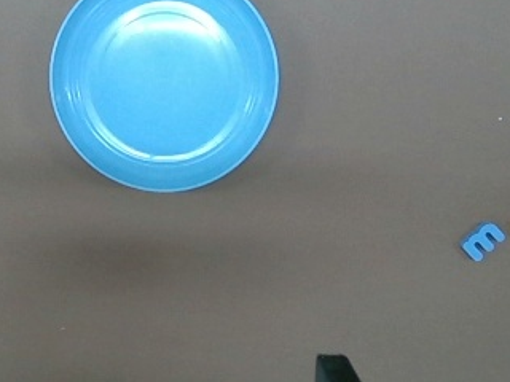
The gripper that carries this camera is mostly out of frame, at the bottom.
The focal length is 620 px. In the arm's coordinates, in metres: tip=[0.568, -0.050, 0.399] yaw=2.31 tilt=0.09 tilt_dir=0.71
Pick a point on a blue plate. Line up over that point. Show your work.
Blue plate: pixel (163, 74)
Going straight down, the gripper lands at: (163, 124)
Error right in the picture ~ 0.001 m
Error up in the picture ~ 0.045 m
Picture right, in the arm's axes = (cos(yaw), sin(yaw)) = (cos(2.31), sin(2.31)) = (-0.674, 0.739)
Picture up, in the arm's axes = (-sin(yaw), cos(yaw)) = (-0.739, -0.674)
Move = error right * picture right + error up * picture up = 0.001 * (-0.674, 0.739) + 0.045 * (-0.739, -0.674) = (-0.034, -0.030) m
Target = tip + move = (0.568, -0.050) + (-0.034, -0.030) = (0.534, -0.080) m
Length of the move = sqrt((-0.034)**2 + (-0.030)**2) = 0.045 m
Lined up to begin with (within 0.02 m)? 0.045 >= 0.02, so no
